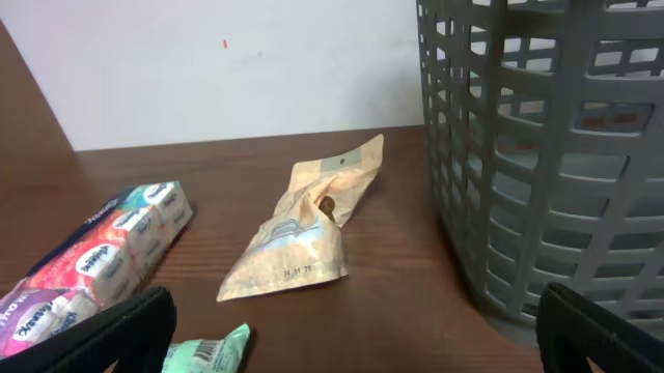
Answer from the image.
depth order the spot at pixel (372, 355) vs the beige pouch near (305, 224) - farther: The beige pouch near (305, 224).
the small mint-green pack near (208, 351) depth: 23.1 centimeters.
the spot at pixel (308, 291) camera range: 31.8 centimeters.
